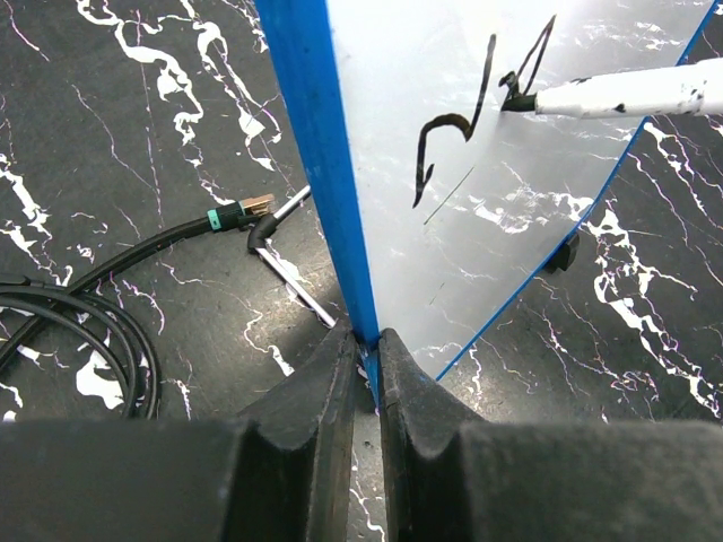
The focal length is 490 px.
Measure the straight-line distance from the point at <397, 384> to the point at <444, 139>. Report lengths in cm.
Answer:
4.6 cm.
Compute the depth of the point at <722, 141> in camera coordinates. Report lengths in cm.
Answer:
41.2 cm.
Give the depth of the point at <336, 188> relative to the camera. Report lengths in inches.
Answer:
2.7 in.
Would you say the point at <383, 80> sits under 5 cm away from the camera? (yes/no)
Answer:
No.
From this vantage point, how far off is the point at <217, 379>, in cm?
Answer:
29.7 cm.
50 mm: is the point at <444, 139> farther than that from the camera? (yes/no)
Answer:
Yes.
